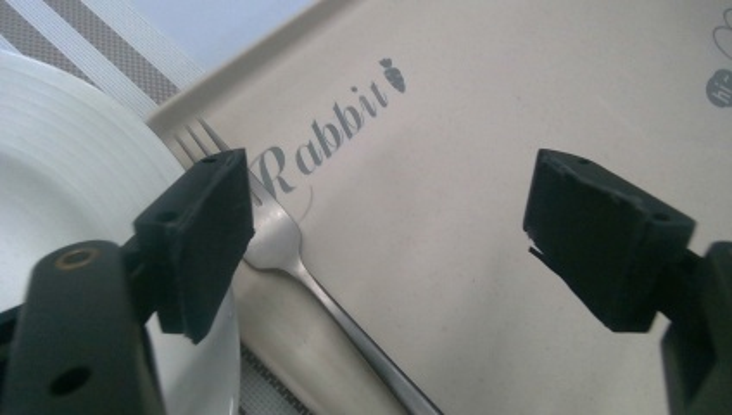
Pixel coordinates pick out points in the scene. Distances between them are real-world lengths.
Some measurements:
**Question:** Please give distance of point (251, 379) from point (170, 68).
**Answer:** Approx. 13.6 centimetres

**Question:** Please give distance of point (589, 256) from point (560, 44).
**Answer:** Approx. 16.5 centimetres

**Question:** Please give distance of point (703, 244) from point (232, 165).
**Answer:** Approx. 21.1 centimetres

